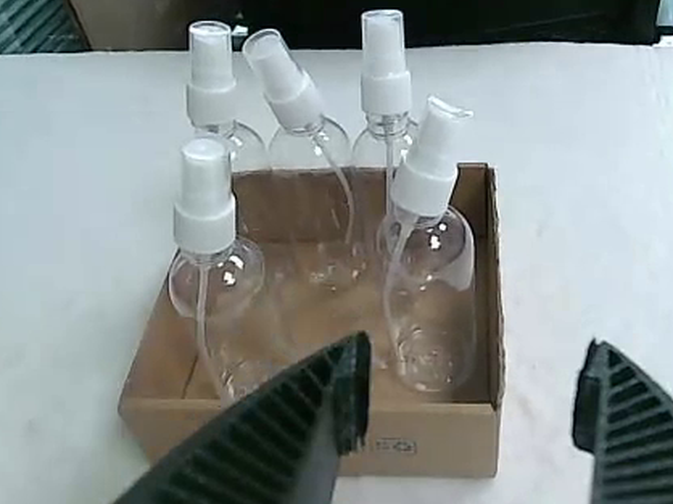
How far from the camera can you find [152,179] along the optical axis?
0.495m

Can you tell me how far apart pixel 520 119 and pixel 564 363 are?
197 millimetres

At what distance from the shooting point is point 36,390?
386 mm

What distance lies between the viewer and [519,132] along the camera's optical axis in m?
0.464

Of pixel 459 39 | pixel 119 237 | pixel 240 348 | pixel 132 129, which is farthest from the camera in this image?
pixel 459 39

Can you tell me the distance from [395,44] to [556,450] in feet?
0.611

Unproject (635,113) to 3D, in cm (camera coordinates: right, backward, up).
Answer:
(19.5, -45.7, 9.1)

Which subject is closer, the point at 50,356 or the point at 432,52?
the point at 50,356

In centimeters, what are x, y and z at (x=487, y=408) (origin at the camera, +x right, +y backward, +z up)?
(5.6, -26.9, -5.9)

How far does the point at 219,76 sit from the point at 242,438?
0.238m

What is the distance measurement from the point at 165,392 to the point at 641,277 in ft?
0.795

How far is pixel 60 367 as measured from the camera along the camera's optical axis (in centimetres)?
39.4

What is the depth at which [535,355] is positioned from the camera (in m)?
0.343

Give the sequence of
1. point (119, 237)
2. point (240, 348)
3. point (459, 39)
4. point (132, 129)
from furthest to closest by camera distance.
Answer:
point (459, 39) > point (132, 129) > point (119, 237) > point (240, 348)

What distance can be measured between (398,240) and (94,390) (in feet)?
0.619

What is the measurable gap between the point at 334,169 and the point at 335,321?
0.270 ft

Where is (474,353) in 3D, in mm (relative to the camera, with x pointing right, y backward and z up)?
(67, -352, -50)

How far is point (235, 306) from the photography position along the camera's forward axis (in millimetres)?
290

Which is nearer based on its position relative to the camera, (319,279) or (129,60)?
(319,279)

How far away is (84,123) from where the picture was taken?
21.88 inches

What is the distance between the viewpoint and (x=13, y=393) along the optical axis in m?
0.387

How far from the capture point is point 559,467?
0.303 metres

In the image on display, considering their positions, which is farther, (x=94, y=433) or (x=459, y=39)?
(x=459, y=39)
